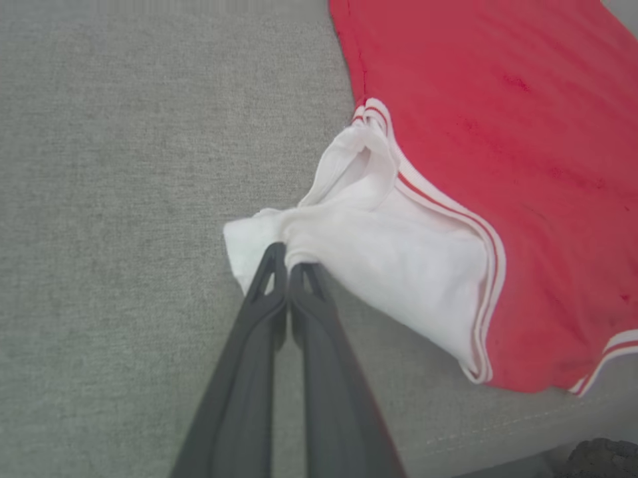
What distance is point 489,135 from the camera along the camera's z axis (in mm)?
216

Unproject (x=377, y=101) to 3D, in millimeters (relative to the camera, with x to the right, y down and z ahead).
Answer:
(36, -84, 198)

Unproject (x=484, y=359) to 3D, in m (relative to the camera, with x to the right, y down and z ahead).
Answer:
(0.079, 0.057, 0.159)

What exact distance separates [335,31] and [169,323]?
0.22 m

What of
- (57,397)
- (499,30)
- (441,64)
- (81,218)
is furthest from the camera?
(499,30)

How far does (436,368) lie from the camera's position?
161mm

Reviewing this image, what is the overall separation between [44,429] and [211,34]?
22.9 centimetres

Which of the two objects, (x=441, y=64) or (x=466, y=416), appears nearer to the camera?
(x=466, y=416)

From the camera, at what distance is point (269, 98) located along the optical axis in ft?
0.62

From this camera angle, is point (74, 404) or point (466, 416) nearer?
point (74, 404)

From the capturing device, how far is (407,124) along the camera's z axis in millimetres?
202

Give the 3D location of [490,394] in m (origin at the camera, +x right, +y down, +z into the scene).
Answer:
(0.084, 0.076, 0.163)

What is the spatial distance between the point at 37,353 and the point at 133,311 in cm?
4.0

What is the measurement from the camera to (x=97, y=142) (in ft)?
0.52

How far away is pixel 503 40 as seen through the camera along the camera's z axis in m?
0.27

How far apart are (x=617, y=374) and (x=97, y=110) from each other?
31.9 cm

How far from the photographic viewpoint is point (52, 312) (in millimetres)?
130

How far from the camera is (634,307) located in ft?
0.63

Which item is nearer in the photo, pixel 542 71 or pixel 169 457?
pixel 169 457

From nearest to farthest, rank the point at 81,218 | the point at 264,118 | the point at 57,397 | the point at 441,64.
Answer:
1. the point at 57,397
2. the point at 81,218
3. the point at 264,118
4. the point at 441,64

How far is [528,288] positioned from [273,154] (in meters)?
0.15

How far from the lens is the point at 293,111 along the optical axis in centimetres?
19.0

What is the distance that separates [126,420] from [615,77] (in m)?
0.43
